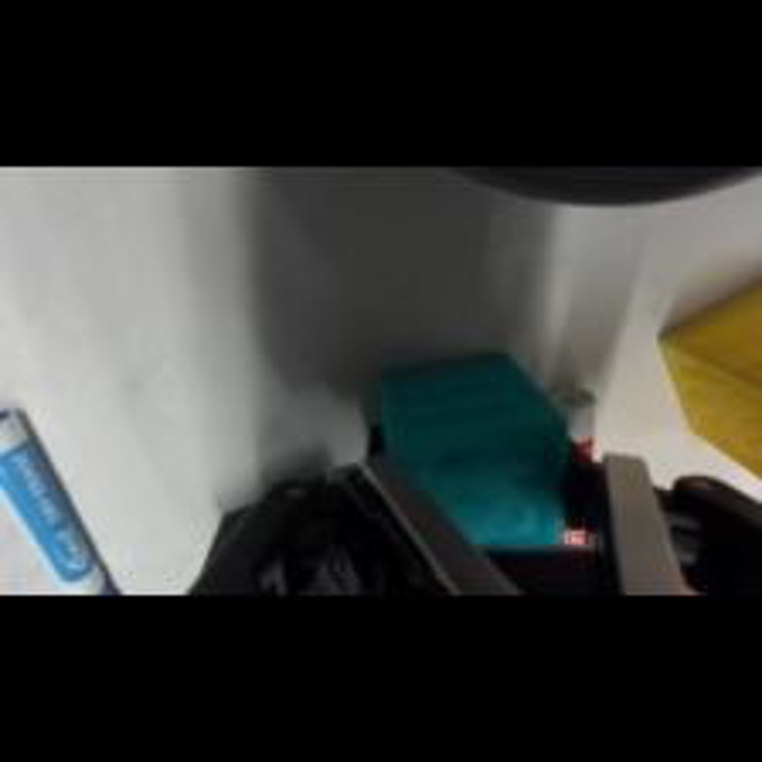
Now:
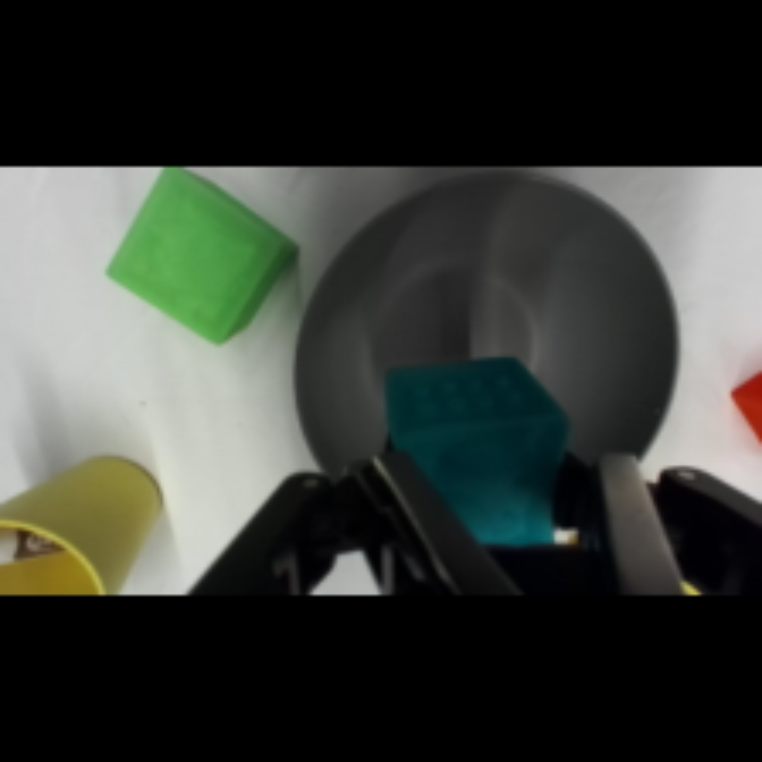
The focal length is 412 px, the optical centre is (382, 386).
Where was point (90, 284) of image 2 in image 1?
out of view
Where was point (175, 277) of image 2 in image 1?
out of view
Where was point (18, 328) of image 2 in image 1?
out of view
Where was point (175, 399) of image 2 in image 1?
out of view
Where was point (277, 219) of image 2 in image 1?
out of view
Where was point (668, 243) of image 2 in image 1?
out of view
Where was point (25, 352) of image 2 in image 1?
out of view
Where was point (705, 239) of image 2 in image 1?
out of view
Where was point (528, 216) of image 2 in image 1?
out of view
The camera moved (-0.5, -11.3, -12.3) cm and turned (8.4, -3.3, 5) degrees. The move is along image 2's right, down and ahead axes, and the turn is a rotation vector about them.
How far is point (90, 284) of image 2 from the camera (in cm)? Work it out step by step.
In image 1: out of view, so can't triangulate
Estimated depth ≈ 22.6 cm
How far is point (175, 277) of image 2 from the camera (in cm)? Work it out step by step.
In image 1: out of view, so can't triangulate
Estimated depth ≈ 17.3 cm
